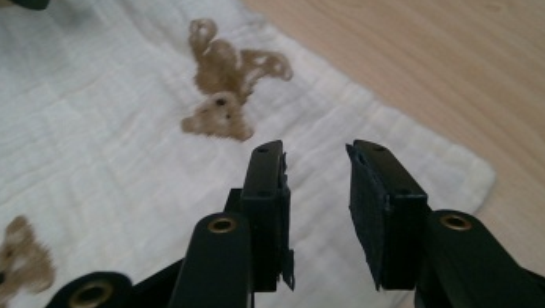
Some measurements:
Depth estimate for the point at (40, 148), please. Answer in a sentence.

The point at (40, 148) sits about 185 mm away.

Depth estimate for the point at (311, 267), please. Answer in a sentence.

The point at (311, 267) sits about 145 mm away.

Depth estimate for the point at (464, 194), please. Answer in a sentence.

The point at (464, 194) sits about 154 mm away.

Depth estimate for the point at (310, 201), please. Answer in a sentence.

The point at (310, 201) sits about 158 mm away.

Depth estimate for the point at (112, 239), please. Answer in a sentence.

The point at (112, 239) sits about 158 mm away.

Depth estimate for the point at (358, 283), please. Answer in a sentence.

The point at (358, 283) sits about 140 mm away.

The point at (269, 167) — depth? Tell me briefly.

Roughly 87 mm.

